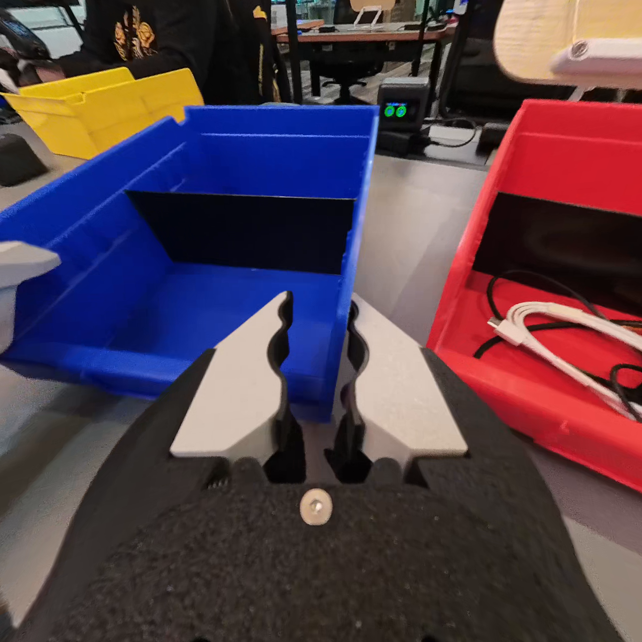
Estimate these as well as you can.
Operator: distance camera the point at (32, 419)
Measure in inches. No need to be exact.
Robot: roughly 7 in
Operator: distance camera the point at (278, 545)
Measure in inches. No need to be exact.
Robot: roughly 2 in
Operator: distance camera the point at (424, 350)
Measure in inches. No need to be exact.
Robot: roughly 4 in
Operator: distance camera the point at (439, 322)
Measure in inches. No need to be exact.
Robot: roughly 6 in
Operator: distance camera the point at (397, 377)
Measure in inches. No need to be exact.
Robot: roughly 3 in
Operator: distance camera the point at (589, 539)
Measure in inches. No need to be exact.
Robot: roughly 5 in
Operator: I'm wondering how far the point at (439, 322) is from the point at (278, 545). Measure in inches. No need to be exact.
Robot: roughly 5 in
